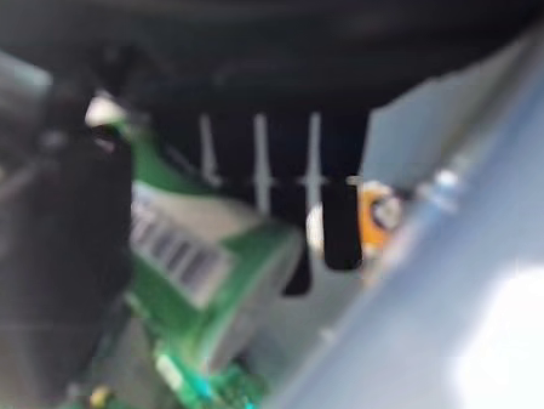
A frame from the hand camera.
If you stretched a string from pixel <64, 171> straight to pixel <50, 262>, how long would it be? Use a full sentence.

From pixel <64, 171> to pixel <50, 262> it is 0.017 metres.

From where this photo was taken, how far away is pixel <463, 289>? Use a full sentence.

The camera sees pixel <463, 289> at a depth of 0.083 metres.

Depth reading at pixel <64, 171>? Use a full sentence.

From the viewpoint of this photo, pixel <64, 171> is 0.064 metres away.

